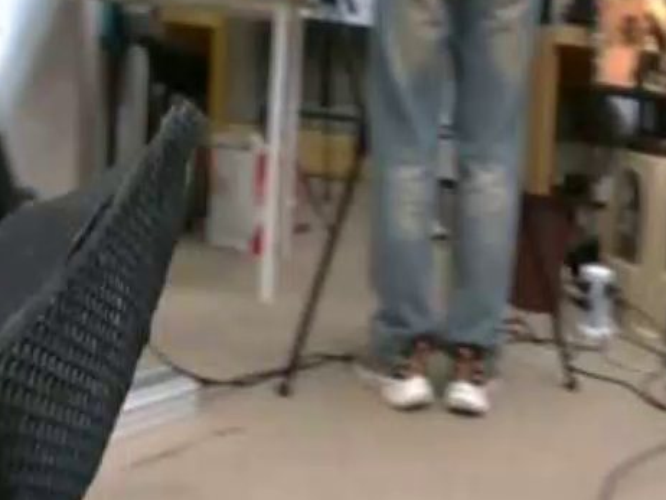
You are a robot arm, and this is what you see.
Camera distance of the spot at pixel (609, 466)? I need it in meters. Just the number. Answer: 1.22
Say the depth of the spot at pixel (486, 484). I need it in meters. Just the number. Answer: 1.17
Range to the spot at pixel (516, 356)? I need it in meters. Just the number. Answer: 1.66
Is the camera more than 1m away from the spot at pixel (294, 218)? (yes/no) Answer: yes
